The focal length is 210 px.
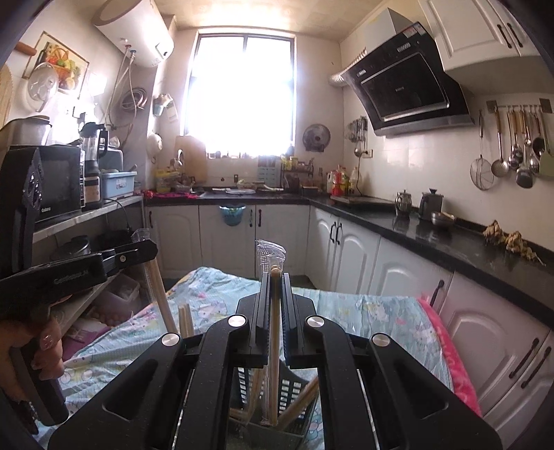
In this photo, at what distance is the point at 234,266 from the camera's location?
1599 millimetres

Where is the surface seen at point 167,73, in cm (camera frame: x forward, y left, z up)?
(155.3, 111.0, 158.6)

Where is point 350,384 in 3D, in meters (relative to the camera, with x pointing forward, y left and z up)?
(0.048, -0.023, -0.047)

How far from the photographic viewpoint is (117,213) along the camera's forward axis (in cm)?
131.9

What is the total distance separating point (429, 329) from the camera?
0.38m

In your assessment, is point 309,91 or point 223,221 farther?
point 309,91

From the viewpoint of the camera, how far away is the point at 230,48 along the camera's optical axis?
1.73m

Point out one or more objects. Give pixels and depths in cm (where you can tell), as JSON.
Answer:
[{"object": "basket", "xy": [294, 391], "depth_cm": 20.5}, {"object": "plastic-wrapped wooden utensil", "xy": [273, 346]}]

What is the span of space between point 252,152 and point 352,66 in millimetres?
1234

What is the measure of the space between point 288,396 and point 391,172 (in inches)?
63.15

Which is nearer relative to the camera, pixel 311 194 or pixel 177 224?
pixel 177 224

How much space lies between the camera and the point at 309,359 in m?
0.07

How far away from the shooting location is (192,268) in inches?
60.43

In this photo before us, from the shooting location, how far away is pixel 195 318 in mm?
465

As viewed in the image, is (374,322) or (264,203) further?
(264,203)

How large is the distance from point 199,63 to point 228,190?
153.1cm

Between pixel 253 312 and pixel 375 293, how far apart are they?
0.91 meters

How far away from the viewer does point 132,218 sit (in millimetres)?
1327
